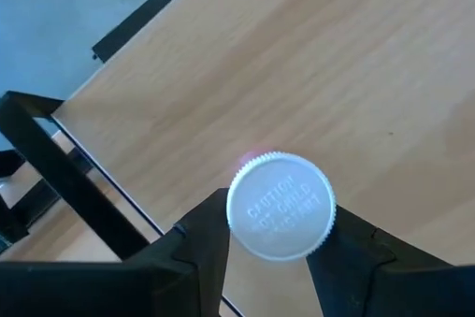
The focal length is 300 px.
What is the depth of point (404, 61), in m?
0.128
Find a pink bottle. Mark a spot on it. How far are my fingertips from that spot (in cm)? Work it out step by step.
Where the fingertips would meet: pixel (270, 204), depth ≈ 11.0 cm
Pink bottle: pixel (280, 206), depth ≈ 7.5 cm
Forward = object depth - fingertip depth = 7.5 - 11.0 = -3.5 cm
Right of the fingertips ≈ -0.1 cm
Down from the fingertips ≈ -0.5 cm
Distance = √(forward² + right² + down²) = √((-3.5)² + (-0.1)² + (-0.5)²) = 3.5 cm
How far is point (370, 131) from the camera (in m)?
0.130
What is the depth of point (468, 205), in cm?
13.3
